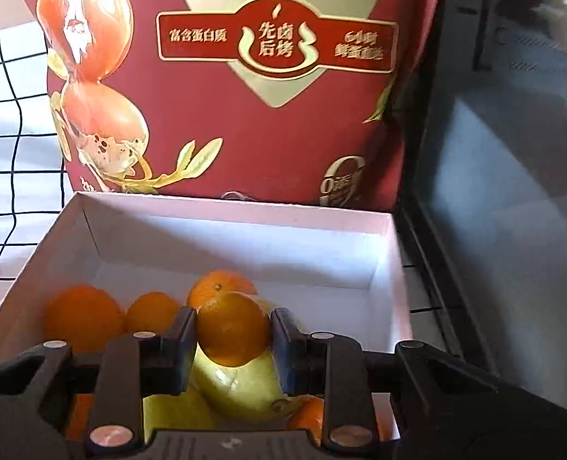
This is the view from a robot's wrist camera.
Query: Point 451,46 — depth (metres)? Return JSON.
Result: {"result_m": 0.234}
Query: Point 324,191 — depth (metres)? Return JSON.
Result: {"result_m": 0.231}
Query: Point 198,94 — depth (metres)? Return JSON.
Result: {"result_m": 0.200}
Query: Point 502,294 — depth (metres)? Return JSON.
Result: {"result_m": 0.186}
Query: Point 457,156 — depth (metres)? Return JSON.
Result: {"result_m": 0.231}
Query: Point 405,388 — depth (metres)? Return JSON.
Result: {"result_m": 0.079}
